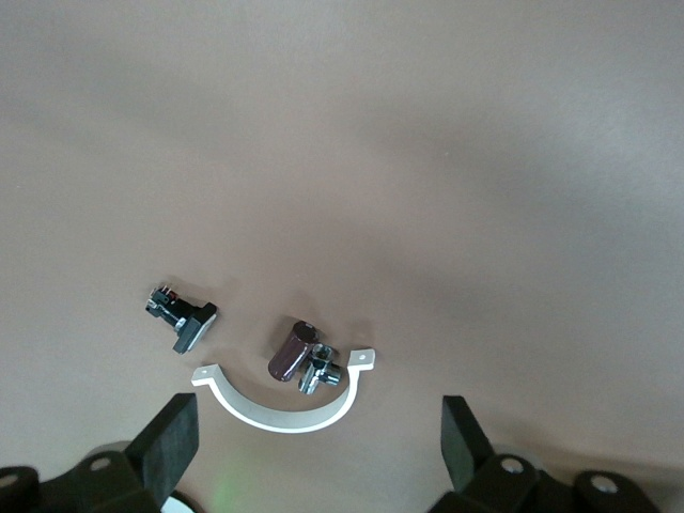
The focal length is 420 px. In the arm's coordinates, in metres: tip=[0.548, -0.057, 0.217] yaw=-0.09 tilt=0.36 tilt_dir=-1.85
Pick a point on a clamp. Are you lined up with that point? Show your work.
Clamp: at (282, 416)
Spot straight below the gripper: (350, 223)
Offset right in the picture ≈ -0.082 m
Offset up in the picture ≈ -0.237 m
Picture right, in the arm's axes = (cos(yaw), sin(yaw)) = (cos(-0.09), sin(-0.09)) = (0.996, -0.090)
Picture up, in the arm's axes = (-sin(yaw), cos(yaw)) = (0.090, 0.996)
Move = offset right · picture right + offset up · picture up = -0.082 · (0.996, -0.090) + (-0.237) · (0.090, 0.996) = (-0.103, -0.229) m
New position = tip + move = (0.548, -0.057) + (-0.103, -0.229) = (0.445, -0.286) m
Distance to move = √((-0.103)² + (-0.229)²) = 0.251 m
Lined up (within 0.02 m)? 0.251 ≥ 0.02, so no
